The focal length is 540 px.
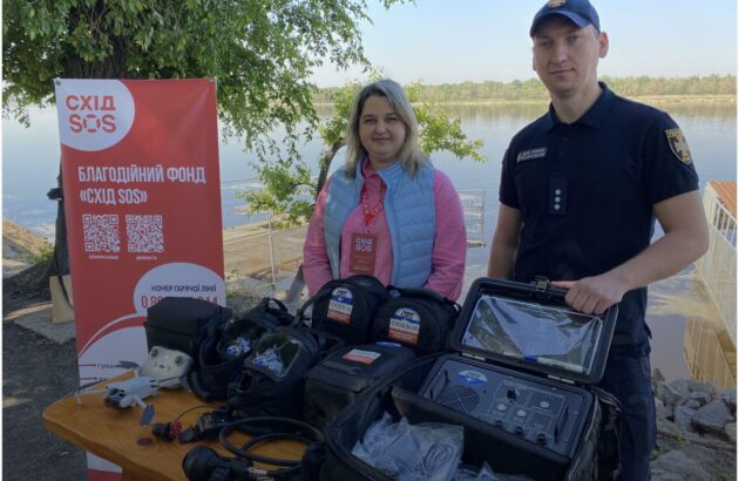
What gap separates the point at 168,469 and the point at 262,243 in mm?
7826

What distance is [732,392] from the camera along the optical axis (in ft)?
14.4

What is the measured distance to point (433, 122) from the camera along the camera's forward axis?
19.6 feet

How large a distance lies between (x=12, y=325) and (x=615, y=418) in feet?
20.4

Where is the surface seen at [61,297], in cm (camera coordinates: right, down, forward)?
(-314, 58, 552)

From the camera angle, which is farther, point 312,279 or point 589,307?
point 312,279

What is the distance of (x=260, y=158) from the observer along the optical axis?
664cm

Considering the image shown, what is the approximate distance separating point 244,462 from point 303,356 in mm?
316

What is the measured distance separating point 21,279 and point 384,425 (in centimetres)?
734

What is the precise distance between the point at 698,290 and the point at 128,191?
27.1 feet

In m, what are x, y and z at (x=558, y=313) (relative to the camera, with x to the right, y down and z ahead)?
(0.48, 0.19, 1.38)

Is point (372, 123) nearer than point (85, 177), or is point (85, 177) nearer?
point (372, 123)

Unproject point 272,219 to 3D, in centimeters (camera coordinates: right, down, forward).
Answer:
(-131, -28, 735)

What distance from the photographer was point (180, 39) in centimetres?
479

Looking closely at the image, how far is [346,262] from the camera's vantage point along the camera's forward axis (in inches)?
90.1

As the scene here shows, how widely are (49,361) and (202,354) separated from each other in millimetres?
3975

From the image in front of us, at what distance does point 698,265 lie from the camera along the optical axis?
8.29 meters

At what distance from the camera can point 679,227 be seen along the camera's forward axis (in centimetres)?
149

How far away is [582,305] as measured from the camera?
133cm

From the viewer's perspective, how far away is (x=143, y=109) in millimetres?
2922

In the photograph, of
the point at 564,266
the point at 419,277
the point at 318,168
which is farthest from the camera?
the point at 318,168

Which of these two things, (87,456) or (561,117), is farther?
(87,456)

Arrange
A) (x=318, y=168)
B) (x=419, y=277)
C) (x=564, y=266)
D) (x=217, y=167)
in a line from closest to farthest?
(x=564, y=266)
(x=419, y=277)
(x=217, y=167)
(x=318, y=168)
